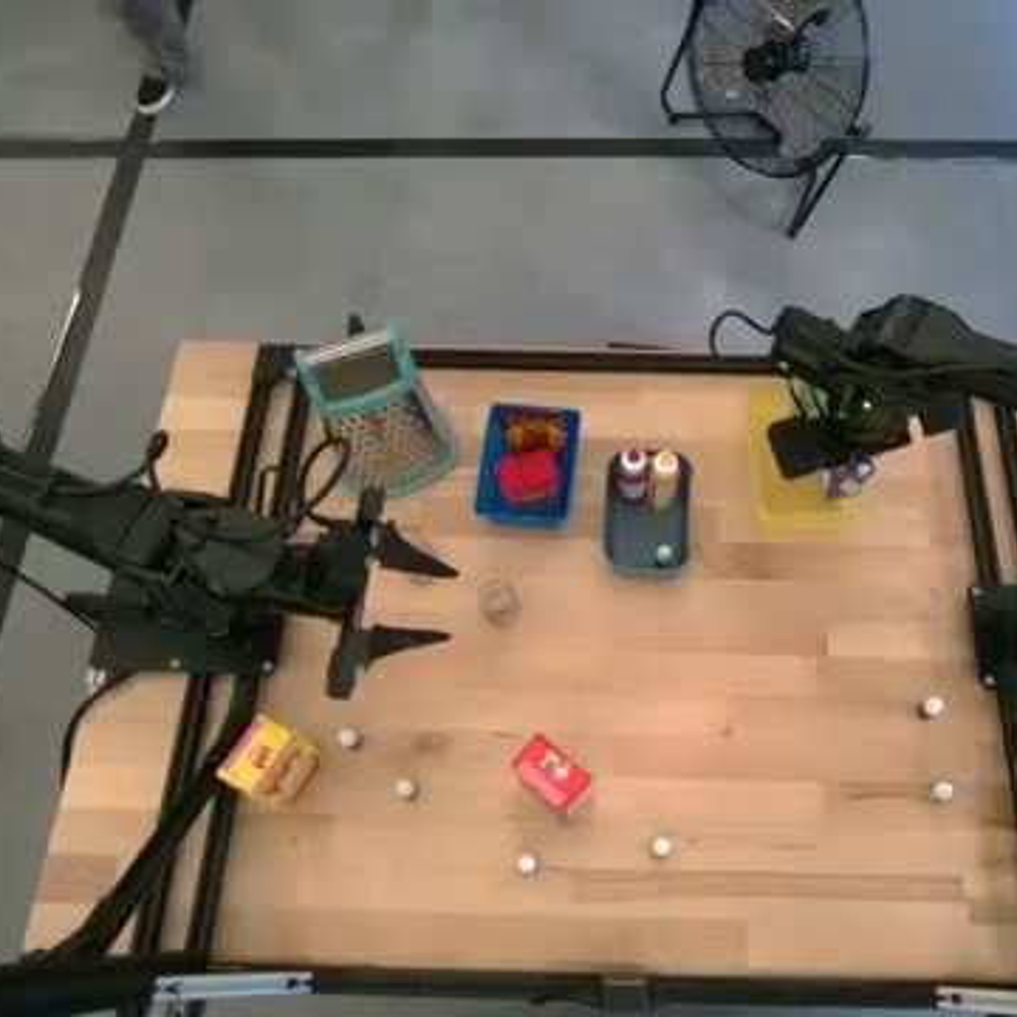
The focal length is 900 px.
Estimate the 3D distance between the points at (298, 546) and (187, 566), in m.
0.087
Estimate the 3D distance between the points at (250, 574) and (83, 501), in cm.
18.8
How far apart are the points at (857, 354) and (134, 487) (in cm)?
61.4
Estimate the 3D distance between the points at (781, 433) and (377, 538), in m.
0.411
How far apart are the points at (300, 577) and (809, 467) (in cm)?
49.5
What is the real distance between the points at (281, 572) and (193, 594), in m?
0.219
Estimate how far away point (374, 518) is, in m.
0.785
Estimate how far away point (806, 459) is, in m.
0.905
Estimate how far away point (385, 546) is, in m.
0.796
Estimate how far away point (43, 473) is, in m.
0.741
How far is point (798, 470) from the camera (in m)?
0.909
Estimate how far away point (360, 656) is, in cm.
73.4
